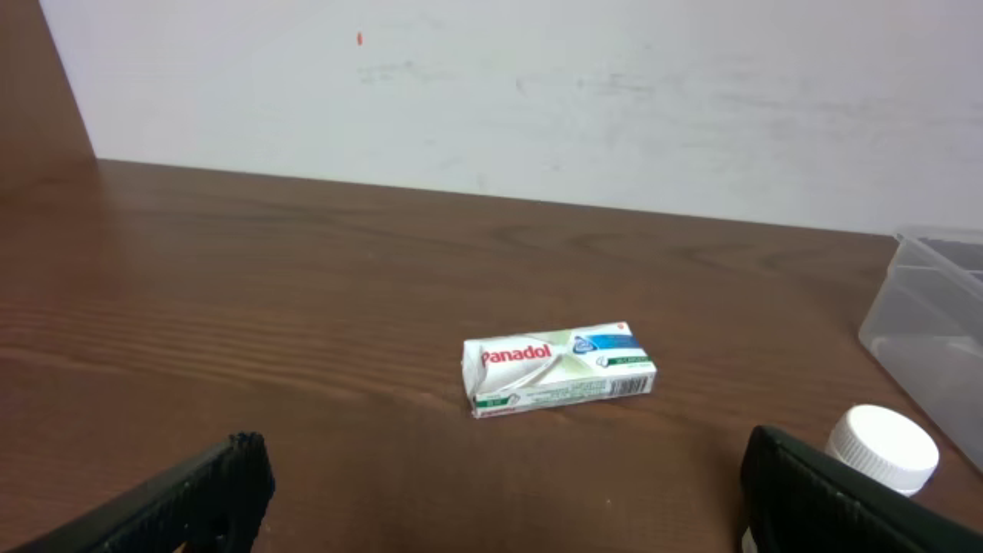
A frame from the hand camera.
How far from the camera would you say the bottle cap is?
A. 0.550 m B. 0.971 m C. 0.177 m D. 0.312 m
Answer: C
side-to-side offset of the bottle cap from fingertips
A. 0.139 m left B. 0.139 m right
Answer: B
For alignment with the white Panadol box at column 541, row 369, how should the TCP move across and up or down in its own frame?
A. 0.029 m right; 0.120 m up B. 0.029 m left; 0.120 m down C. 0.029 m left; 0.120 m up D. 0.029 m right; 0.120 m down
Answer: D
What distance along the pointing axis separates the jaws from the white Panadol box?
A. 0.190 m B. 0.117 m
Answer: A
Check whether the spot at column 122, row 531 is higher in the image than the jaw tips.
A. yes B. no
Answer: B
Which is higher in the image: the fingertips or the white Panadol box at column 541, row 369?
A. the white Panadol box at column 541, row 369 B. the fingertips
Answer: A
